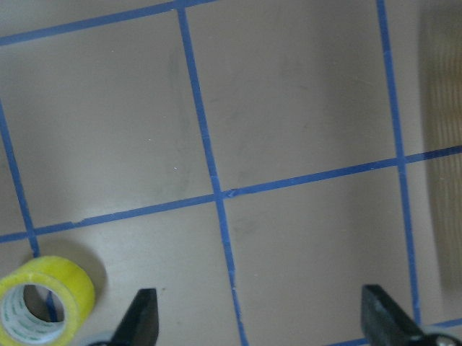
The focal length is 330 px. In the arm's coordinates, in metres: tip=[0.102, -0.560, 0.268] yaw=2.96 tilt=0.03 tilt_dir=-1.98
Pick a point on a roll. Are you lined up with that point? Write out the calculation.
Roll: pixel (53, 273)
Going straight down, the gripper lands at: (241, 204)
Gap right in the picture ≈ -0.225 m
Gap up in the picture ≈ -0.075 m
Picture right, in the arm's axes = (cos(yaw), sin(yaw)) = (cos(2.96), sin(2.96)) = (-0.984, 0.181)
Picture up, in the arm's axes = (-sin(yaw), cos(yaw)) = (-0.181, -0.984)
Move = gap right · picture right + gap up · picture up = -0.225 · (-0.984, 0.181) + (-0.075) · (-0.181, -0.984) = (0.235, 0.033) m
New position = tip + move = (0.102, -0.560) + (0.235, 0.033) = (0.337, -0.527) m
Length of the move = √(0.235² + 0.033²) = 0.237 m
Lined up (within 0.02 m)? 0.237 ≥ 0.02, so no
